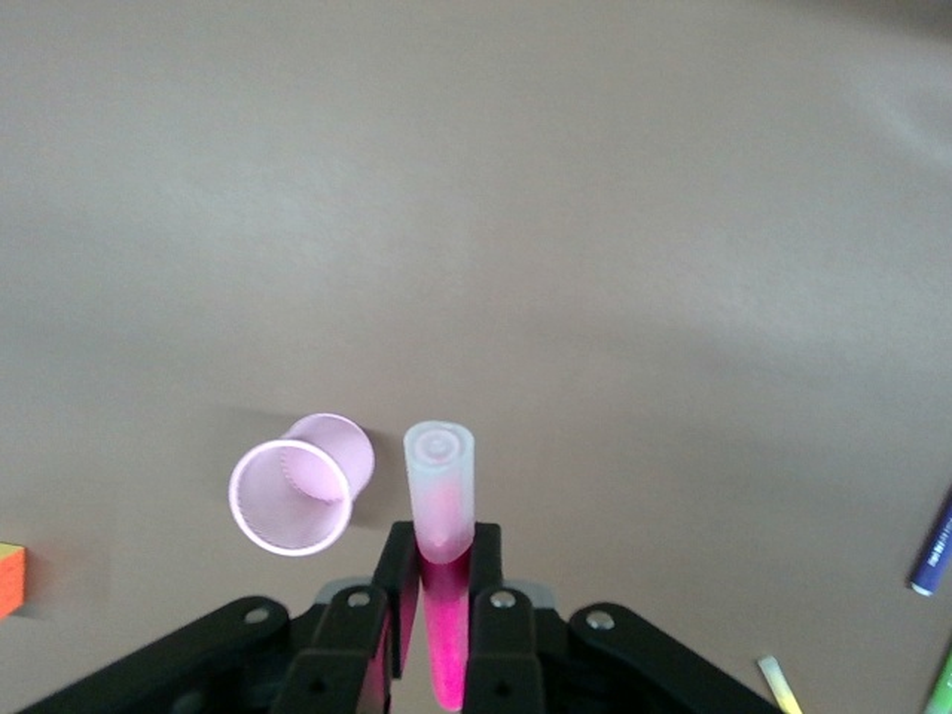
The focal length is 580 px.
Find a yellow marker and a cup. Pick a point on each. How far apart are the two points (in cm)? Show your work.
Yellow marker: at (778, 684), depth ≈ 53.6 cm
Cup: at (295, 487), depth ≈ 51.7 cm
Difference across the image ≈ 48.5 cm
Depth difference = 53.6 − 51.7 = 1.9 cm
Straight-line distance = √(difference across the image² + depth difference²) = √(48.5² + 1.9²) = 48.5 cm
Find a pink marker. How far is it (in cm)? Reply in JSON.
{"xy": [438, 446], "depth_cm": 13.0}
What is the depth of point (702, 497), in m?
0.516
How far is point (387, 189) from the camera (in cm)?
48.4
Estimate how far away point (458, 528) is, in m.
0.141
